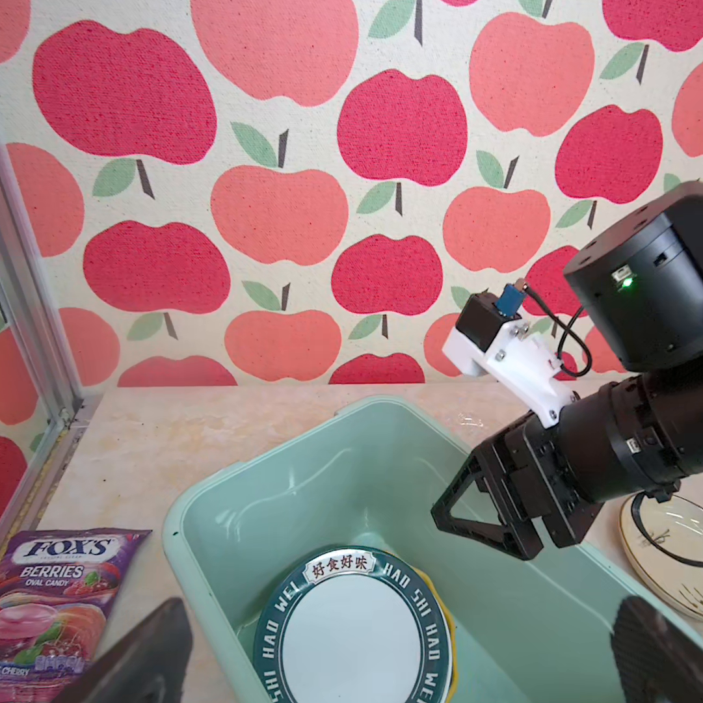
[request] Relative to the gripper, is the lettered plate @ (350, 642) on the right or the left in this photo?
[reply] left
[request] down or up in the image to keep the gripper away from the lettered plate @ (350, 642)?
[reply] up
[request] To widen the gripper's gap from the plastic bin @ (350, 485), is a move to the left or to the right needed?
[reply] right
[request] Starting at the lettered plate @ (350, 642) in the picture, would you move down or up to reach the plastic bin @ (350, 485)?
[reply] up
